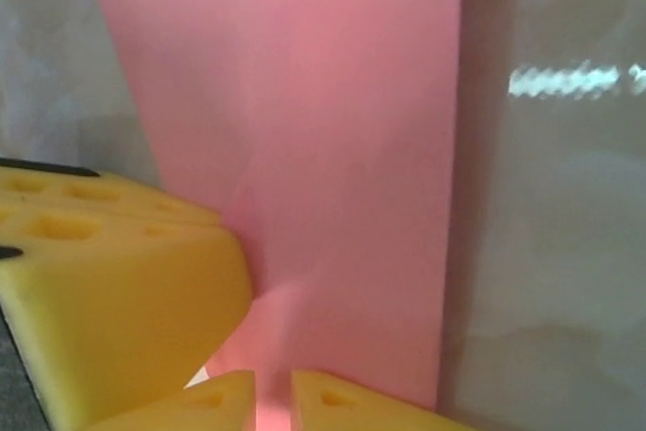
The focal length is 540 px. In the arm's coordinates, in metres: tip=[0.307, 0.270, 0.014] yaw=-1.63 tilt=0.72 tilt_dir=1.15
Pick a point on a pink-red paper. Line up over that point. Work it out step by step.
Pink-red paper: at (281, 0)
Where the gripper would land: (287, 388)
Error right in the image: about 0.002 m
Error up in the image: about 0.064 m
Image right, in the arm's axes = (cos(yaw), sin(yaw)) = (cos(-1.63), sin(-1.63)) = (-0.059, -0.998)
Image up, in the arm's axes = (-sin(yaw), cos(yaw)) = (0.998, -0.059)
Move = error right * image right + error up * image up = 0.002 * (-0.059, -0.998) + 0.064 * (0.998, -0.059) = (0.064, -0.006) m
Goal = tip + move = (0.307, 0.270) + (0.064, -0.006) = (0.371, 0.264) m
Length of the move = sqrt(0.064^2 + (-0.006)^2) = 0.064 m
Lined up before moving (within 0.02 m)? 0.064 >= 0.02, so no
